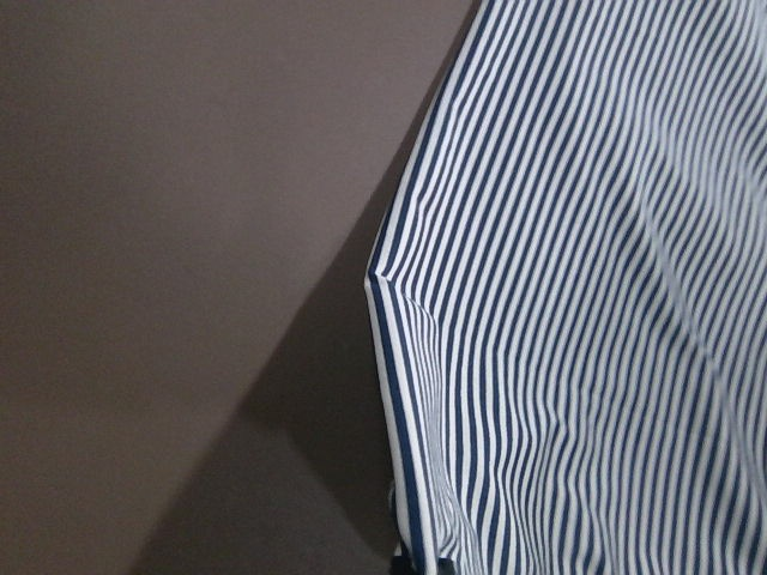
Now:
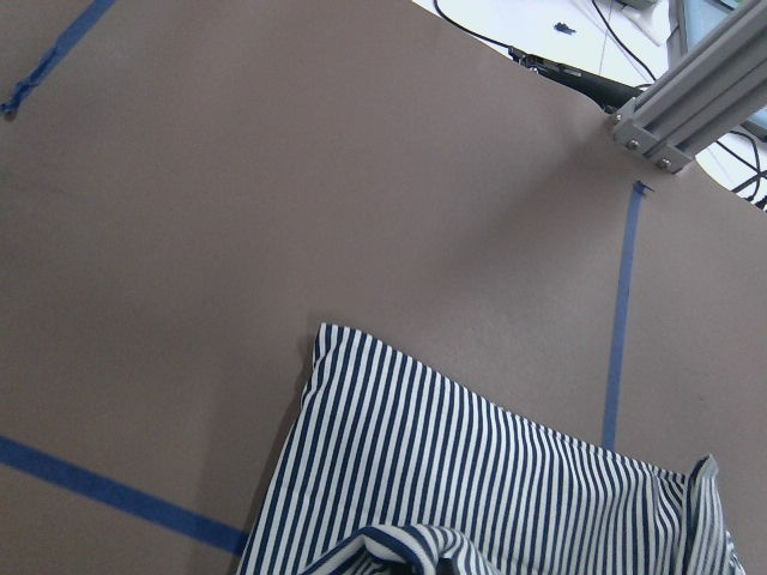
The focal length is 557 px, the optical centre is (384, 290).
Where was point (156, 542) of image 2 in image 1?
out of view
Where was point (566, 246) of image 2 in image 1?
out of view
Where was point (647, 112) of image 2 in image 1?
out of view
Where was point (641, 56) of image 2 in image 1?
out of view
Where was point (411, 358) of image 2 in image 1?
out of view
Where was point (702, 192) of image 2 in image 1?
out of view
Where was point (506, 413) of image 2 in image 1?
out of view
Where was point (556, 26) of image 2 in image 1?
out of view
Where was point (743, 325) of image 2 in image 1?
out of view
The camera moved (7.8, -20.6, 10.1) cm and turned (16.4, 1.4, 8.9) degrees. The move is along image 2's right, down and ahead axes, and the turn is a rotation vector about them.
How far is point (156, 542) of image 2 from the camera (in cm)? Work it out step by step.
Match in image 1: out of view, so can't triangulate
Depth ≈ 24.8 cm
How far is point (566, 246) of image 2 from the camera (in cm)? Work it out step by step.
Match in image 1: out of view, so can't triangulate
Depth ≈ 40.6 cm
